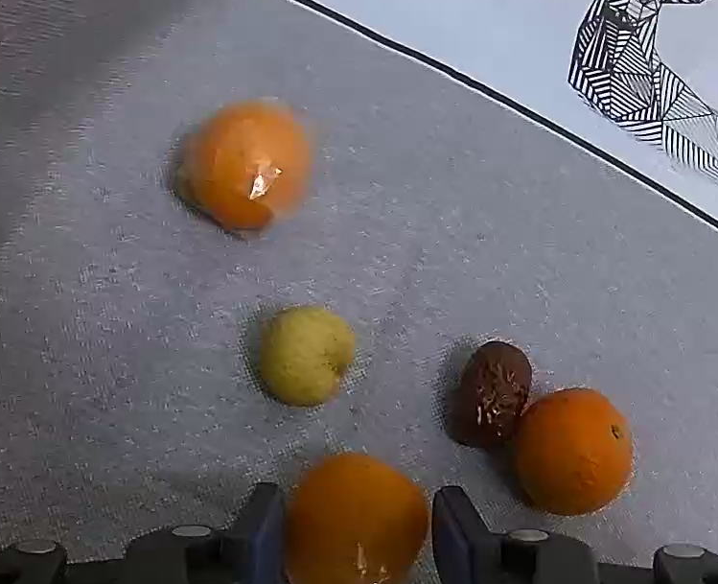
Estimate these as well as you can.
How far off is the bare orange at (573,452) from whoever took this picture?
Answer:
~0.189 m
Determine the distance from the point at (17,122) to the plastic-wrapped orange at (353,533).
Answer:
~0.138 m
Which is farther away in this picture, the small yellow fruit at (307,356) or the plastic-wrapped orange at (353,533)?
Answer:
the small yellow fruit
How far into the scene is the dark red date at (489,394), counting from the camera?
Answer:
~0.202 m
